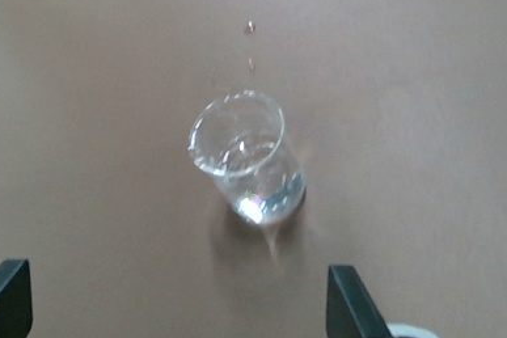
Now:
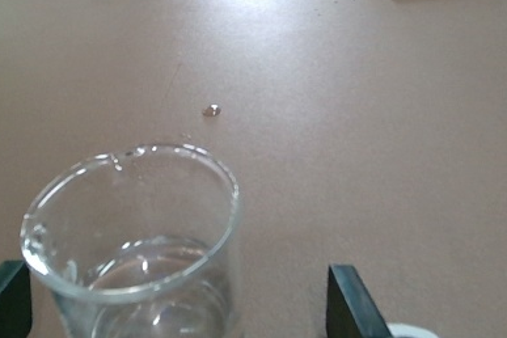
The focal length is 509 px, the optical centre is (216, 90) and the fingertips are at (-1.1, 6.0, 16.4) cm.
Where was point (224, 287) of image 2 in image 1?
[286, 152]
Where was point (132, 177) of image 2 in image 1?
[227, 111]
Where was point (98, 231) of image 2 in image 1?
[218, 138]
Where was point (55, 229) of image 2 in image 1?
[200, 144]
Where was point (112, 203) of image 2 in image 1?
[220, 125]
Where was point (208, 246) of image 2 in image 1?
[274, 140]
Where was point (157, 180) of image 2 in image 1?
[239, 110]
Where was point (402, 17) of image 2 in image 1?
out of view
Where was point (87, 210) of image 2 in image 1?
[210, 131]
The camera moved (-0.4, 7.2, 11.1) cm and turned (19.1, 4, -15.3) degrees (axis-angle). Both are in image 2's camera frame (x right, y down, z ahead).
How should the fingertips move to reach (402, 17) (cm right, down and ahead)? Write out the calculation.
In image 1: out of view, so can't triangulate
Depth ~ 33.8 cm
Right of the camera = (x - centre x) * depth / focal length = (402 - 216) * 33.8 / 509 = 12.4 cm
Down from the camera = (y - centre y) * depth / focal length = (17 - 90) * 33.8 / 509 = -4.8 cm
Offset = (right, down, depth) - fingertips = (12.4, -4.8, 33.8) - (-1.1, 6.0, 16.4) = (13.5, -10.8, 17.4) cm
Would closing now pinch that exact spot? no
